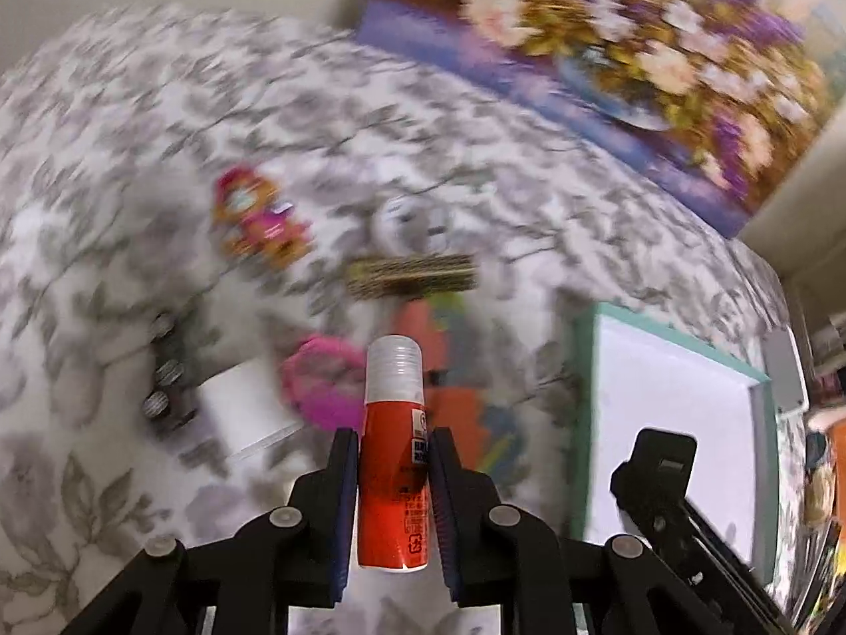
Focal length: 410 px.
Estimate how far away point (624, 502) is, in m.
0.136
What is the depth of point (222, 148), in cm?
29.7
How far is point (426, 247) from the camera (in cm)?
29.5
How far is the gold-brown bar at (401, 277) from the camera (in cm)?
25.8
